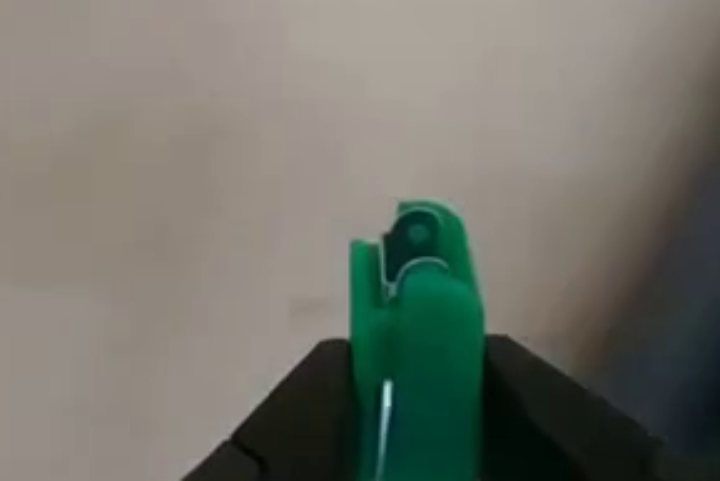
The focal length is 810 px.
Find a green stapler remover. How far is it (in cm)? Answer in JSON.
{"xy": [417, 365], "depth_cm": 9.1}
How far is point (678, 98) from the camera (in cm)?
23.7
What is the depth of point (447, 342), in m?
0.091
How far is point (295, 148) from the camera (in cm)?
21.5
